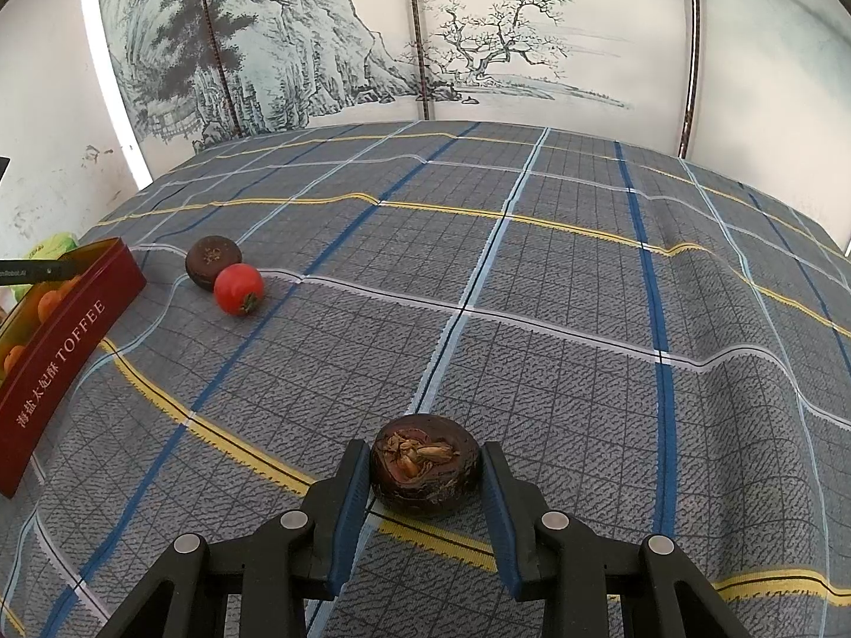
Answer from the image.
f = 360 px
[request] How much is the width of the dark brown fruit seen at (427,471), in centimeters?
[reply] I'd estimate 3.5 centimeters.
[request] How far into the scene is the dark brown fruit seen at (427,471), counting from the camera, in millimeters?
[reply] Roughly 110 millimeters.
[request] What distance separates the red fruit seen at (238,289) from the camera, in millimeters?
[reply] The camera is 186 millimeters from the red fruit seen at (238,289).
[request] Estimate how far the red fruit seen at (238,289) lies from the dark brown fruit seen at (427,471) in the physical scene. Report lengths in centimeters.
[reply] That's roughly 15.0 centimeters.
